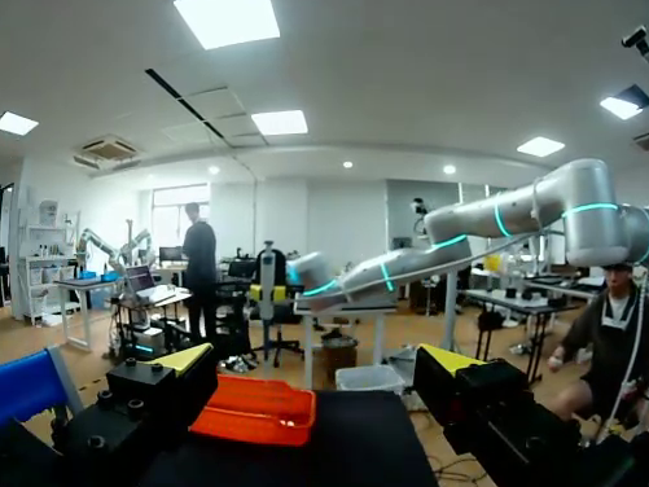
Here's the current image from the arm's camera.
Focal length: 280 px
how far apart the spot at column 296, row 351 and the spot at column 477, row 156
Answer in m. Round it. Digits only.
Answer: 3.9
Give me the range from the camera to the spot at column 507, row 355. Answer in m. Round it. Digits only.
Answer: 2.4
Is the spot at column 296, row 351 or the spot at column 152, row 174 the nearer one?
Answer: spot at column 296, row 351
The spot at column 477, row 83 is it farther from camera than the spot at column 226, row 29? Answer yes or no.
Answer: yes
